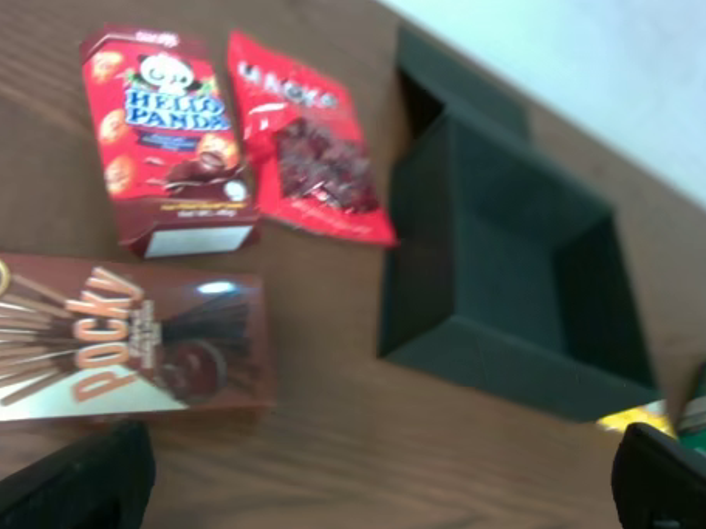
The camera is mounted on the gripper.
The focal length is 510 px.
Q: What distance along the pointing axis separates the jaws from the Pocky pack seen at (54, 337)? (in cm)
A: Something like 11.3 centimeters.
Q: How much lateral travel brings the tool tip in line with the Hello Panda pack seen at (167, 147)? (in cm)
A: For the Hello Panda pack seen at (167, 147): 11.8 centimeters to the left.
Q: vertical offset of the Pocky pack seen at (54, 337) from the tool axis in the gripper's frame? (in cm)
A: The up/down move of the end effector in its own frame that lines it up with the Pocky pack seen at (54, 337) is 5.2 centimeters down.
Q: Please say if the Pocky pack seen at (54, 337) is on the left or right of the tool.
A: The answer is left.
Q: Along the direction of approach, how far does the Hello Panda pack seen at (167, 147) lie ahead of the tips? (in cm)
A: That'd be 20.9 centimeters.
